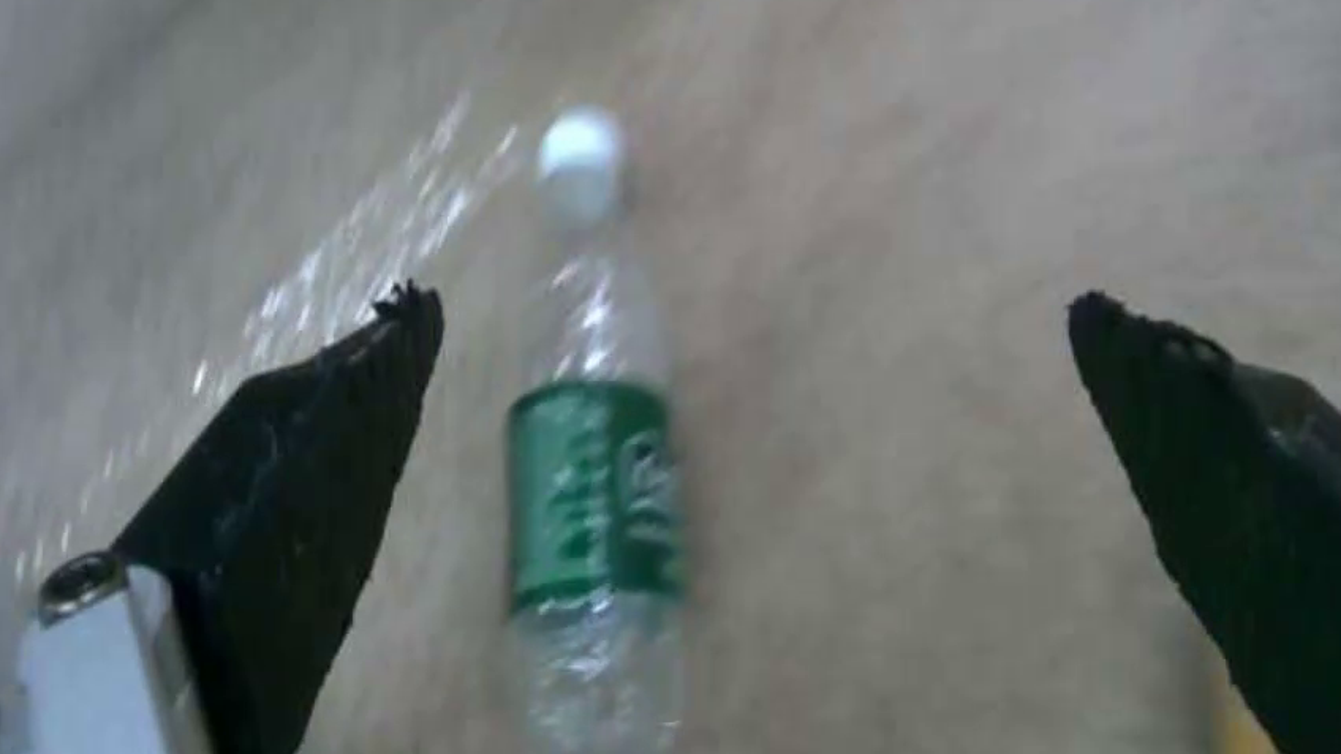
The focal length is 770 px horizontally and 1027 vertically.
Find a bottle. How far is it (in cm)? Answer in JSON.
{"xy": [596, 536], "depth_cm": 24.0}
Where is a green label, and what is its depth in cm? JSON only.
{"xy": [592, 465], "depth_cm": 24.7}
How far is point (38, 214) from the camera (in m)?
0.372
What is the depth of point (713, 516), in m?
0.299
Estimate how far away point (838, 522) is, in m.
0.293
